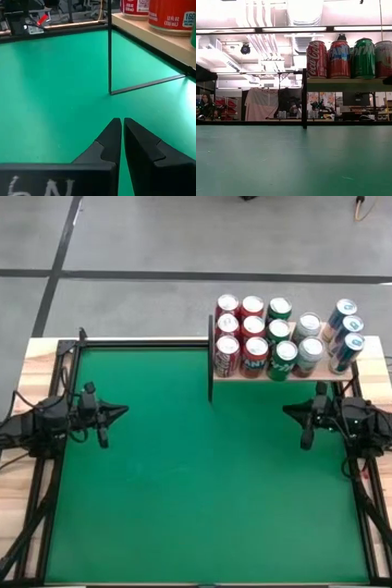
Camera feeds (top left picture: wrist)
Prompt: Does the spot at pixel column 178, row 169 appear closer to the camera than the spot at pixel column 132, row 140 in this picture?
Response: yes

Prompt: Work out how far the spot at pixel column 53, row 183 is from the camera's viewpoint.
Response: 0.034 m

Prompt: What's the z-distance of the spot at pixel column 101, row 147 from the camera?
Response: 0.068 m

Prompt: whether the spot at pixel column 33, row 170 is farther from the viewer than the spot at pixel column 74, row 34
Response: no

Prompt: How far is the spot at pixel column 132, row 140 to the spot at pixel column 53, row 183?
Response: 0.053 m

